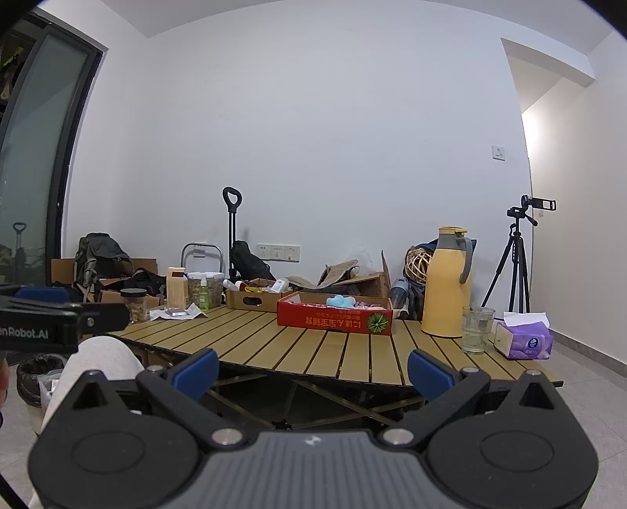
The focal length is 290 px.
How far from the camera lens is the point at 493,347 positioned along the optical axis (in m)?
0.643

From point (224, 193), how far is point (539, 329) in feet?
4.446

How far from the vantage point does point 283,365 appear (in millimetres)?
544

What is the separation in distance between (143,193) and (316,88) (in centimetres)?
135.0

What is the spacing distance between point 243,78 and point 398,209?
52.72 inches

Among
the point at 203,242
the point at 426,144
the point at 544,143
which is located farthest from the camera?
the point at 544,143

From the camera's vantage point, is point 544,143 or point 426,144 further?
point 544,143

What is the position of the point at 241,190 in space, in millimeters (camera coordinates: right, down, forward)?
(-431, -544, 1625)

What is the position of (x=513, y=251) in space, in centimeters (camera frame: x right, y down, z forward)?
(96.1, -15.1, 116.9)

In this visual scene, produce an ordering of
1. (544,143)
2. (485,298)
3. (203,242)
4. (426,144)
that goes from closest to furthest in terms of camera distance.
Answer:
(485,298) < (426,144) < (203,242) < (544,143)

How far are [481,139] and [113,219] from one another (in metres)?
2.545

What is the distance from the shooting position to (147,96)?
1661 mm

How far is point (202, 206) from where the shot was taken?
1.667 m

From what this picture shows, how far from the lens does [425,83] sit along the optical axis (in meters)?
1.382

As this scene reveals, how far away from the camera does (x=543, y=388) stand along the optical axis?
2.51 inches

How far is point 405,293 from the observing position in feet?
3.709

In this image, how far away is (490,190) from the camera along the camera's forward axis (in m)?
1.387

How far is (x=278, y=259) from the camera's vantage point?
162.5cm

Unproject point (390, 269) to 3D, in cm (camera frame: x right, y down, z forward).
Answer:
(40.6, -7.5, 152.2)

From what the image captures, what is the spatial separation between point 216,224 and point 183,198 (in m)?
0.316

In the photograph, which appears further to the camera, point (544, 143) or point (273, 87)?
point (544, 143)

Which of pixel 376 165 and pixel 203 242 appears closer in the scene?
pixel 376 165

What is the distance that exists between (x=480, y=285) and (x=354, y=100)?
4.242ft
